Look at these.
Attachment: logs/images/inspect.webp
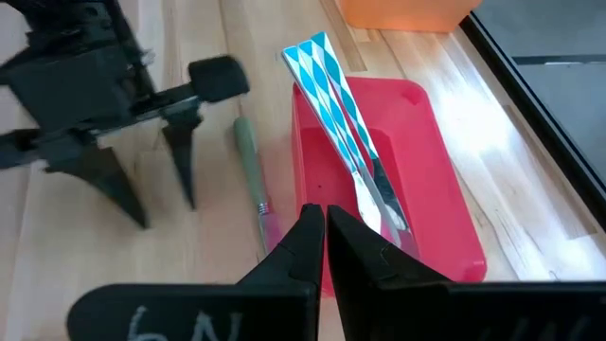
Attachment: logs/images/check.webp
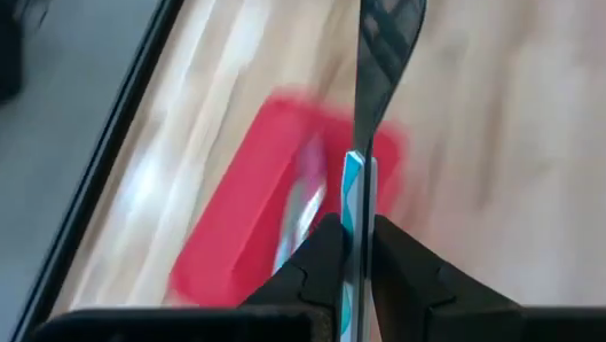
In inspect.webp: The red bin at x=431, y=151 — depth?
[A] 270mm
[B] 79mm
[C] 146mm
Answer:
[A]
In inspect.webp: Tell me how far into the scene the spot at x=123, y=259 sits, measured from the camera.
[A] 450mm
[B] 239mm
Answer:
[B]
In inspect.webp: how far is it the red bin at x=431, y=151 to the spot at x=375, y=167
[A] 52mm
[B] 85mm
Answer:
[A]
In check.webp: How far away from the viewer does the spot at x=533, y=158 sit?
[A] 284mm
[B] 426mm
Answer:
[A]
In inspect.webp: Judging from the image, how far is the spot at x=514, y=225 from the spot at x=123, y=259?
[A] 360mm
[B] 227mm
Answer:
[A]
